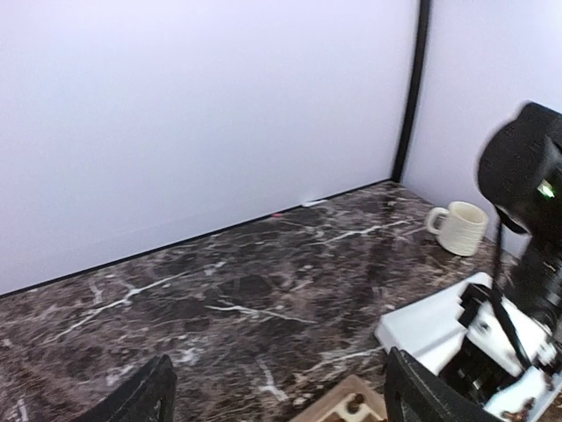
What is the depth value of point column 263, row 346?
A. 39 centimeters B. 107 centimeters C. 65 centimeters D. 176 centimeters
A
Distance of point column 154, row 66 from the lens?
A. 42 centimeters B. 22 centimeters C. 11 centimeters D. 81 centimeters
A
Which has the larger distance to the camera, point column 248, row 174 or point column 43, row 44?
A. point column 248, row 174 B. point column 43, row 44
A
